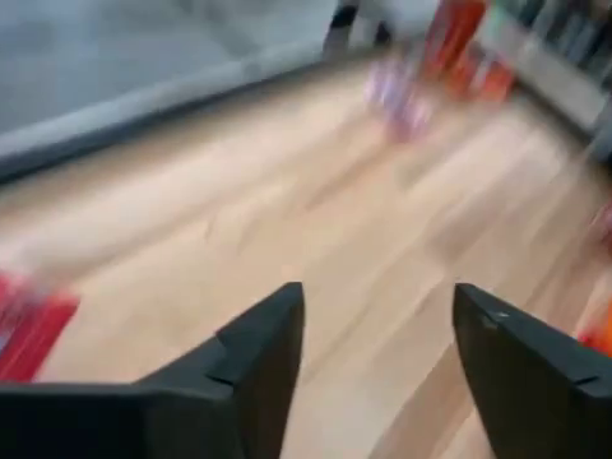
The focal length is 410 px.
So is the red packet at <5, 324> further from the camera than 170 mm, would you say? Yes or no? yes
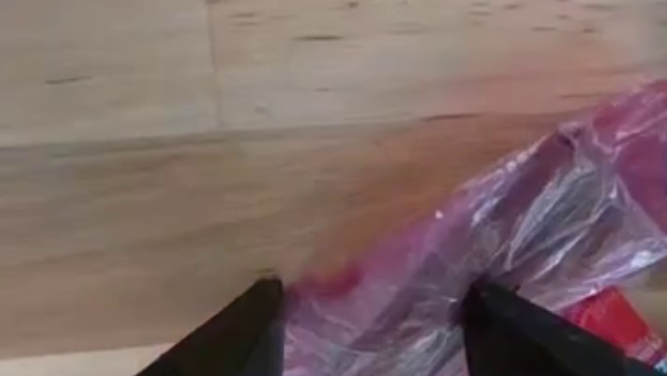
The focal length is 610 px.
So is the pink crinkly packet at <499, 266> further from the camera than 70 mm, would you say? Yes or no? yes
